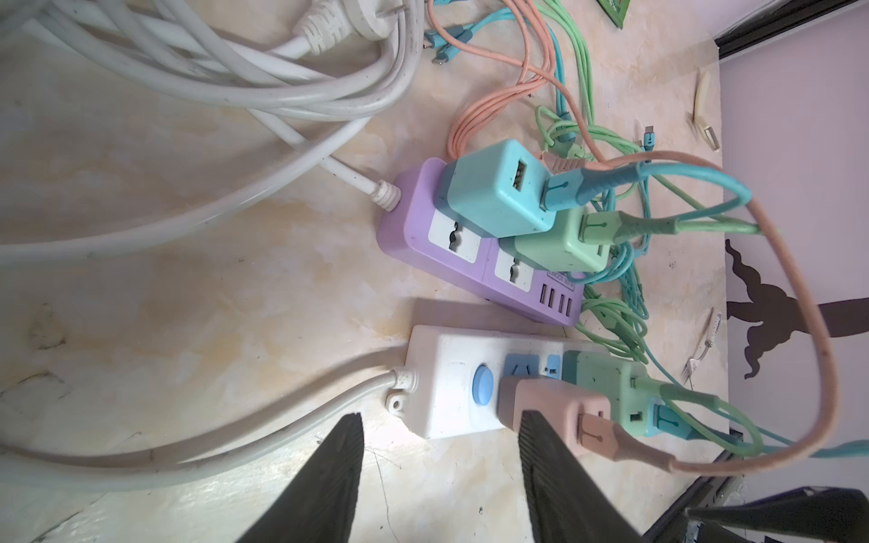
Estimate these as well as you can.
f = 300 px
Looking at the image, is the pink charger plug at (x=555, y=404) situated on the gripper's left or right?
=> right
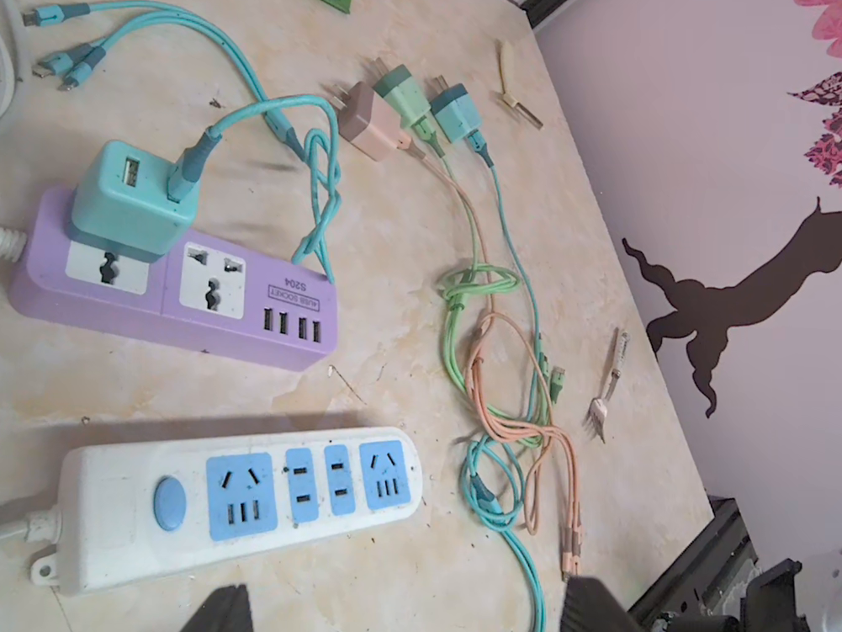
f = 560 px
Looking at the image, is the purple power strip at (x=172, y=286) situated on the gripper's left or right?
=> left
